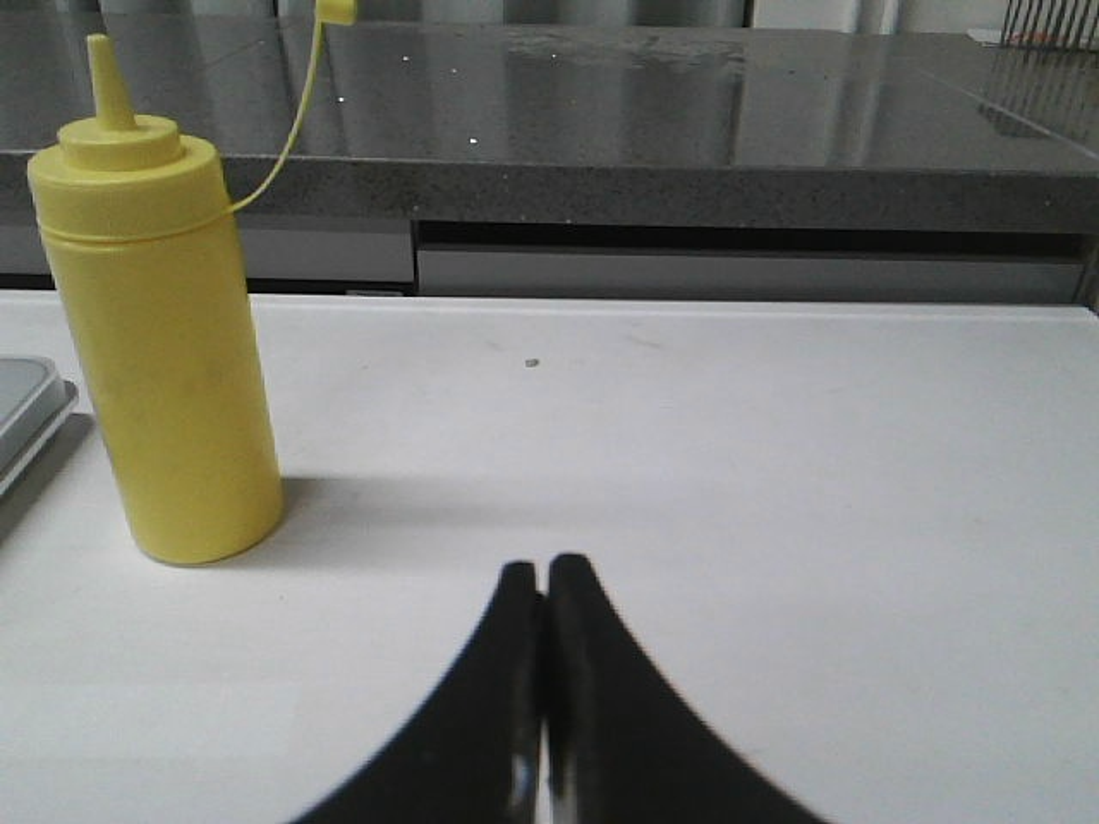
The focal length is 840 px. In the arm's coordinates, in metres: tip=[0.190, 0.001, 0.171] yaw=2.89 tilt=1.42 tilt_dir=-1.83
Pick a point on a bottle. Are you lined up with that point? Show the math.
Bottle: pixel (131, 198)
Spot straight below the gripper: below the picture
Offset right in the picture: about -0.135 m
Offset up in the picture: about 0.180 m
Picture right, in the arm's axes = (cos(yaw), sin(yaw)) = (cos(2.89), sin(2.89)) = (-0.969, 0.249)
Picture up, in the arm's axes = (-sin(yaw), cos(yaw)) = (-0.249, -0.969)
Move = offset right * picture right + offset up * picture up = -0.135 * (-0.969, 0.249) + 0.180 * (-0.249, -0.969) = (0.086, -0.208) m
Goal = tip + move = (0.190, 0.001) + (0.086, -0.208) = (0.276, -0.207) m
Length of the move = sqrt(0.086^2 + (-0.208)^2) = 0.225 m
Lined up (within 0.02 m)? 0.225 >= 0.02, so no
